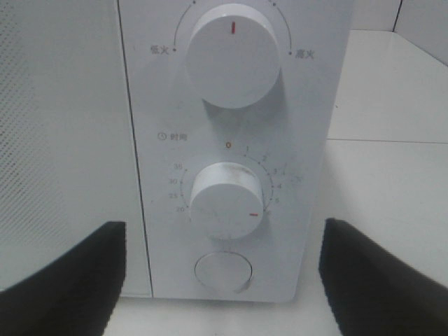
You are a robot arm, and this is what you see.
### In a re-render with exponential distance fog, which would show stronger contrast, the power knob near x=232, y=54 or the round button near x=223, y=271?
The power knob.

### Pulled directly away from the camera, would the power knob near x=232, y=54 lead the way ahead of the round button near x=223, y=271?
No.

